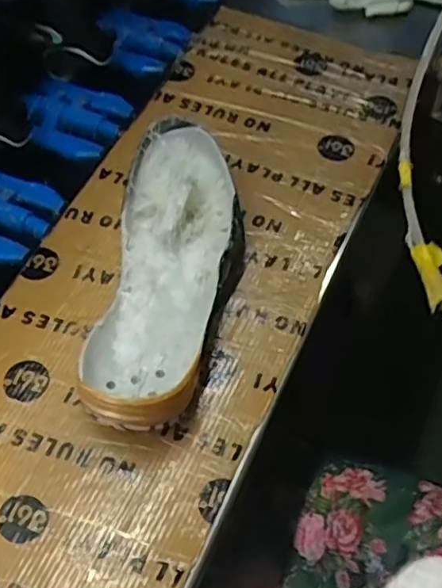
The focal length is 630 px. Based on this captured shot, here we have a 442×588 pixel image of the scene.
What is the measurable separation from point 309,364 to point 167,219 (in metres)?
0.23

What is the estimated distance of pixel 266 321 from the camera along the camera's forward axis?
0.50m

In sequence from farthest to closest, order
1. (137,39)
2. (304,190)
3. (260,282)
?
(137,39), (304,190), (260,282)

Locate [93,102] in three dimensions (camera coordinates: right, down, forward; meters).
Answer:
(-0.136, -0.203, 0.689)

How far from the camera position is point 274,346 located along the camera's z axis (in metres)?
0.48

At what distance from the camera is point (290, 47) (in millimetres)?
685

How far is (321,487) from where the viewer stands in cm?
57.8

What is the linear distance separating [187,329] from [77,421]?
104mm

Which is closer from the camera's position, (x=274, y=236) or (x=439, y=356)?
(x=274, y=236)

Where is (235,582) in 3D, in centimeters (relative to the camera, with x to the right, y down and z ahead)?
(1.4, 27.5, 57.5)

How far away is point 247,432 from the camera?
443 millimetres

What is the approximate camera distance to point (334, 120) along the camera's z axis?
631mm

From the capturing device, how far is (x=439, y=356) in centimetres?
61.0

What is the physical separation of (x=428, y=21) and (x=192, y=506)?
61.5 cm

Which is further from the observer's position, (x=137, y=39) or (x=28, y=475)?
(x=137, y=39)

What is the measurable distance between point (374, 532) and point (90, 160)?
0.44m

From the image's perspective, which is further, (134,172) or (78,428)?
(134,172)

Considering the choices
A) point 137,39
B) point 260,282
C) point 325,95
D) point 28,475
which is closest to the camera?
point 28,475

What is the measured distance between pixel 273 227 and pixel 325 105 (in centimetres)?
17.1

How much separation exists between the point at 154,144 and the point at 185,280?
121 mm

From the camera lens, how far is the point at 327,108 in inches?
25.40

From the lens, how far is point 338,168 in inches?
23.31

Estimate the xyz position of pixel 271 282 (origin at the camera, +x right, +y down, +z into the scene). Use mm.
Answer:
(41, -9, 515)
